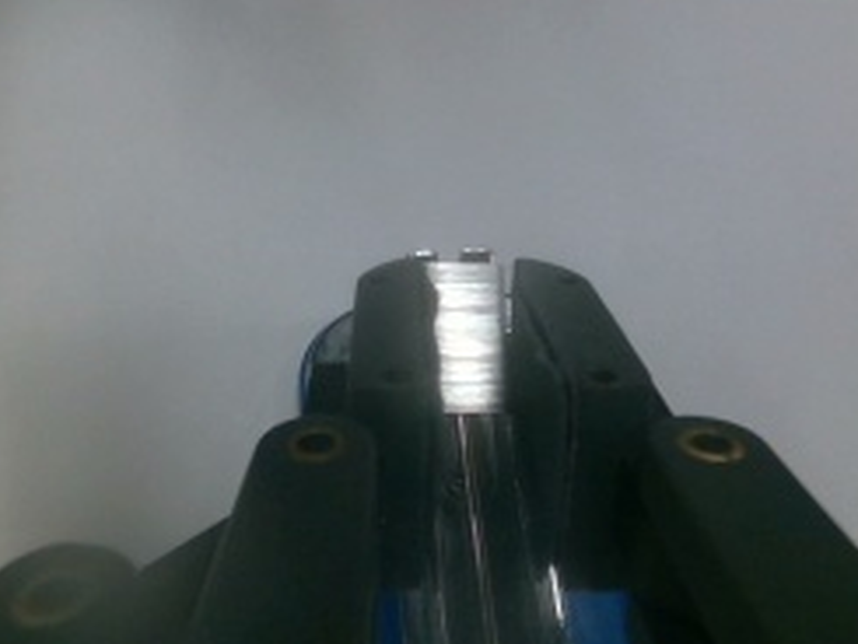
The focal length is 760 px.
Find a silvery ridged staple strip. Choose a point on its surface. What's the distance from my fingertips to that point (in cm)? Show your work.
Where the fingertips would meet: at (458, 320), depth ≈ 11.2 cm
Silvery ridged staple strip: at (467, 281), depth ≈ 9.9 cm
Forward = object depth - fingertip depth = 9.9 - 11.2 = -1.3 cm
Right of the fingertips ≈ 0.0 cm
Down from the fingertips ≈ -0.6 cm
Total distance = sqrt(forward^2 + right^2 + down^2) = sqrt((-1.3)^2 + 0.0^2 + (-0.6)^2) = 1.4 cm
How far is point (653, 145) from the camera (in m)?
0.189
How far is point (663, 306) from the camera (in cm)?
16.7
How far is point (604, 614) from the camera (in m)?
0.079
